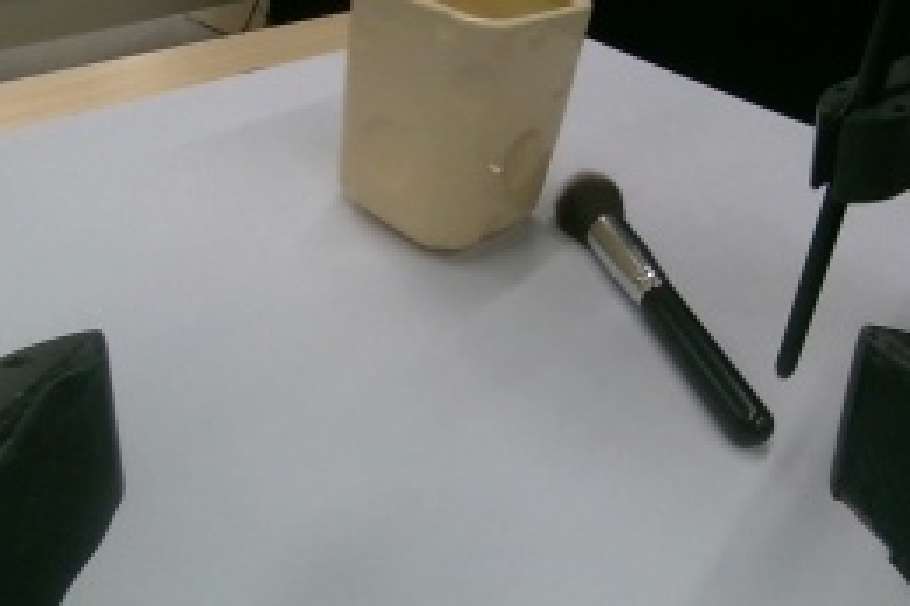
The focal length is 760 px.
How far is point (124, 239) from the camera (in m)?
0.325
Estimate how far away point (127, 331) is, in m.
0.281
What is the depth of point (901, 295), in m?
0.372
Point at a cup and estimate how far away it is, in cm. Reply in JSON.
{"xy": [467, 26], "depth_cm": 27.6}
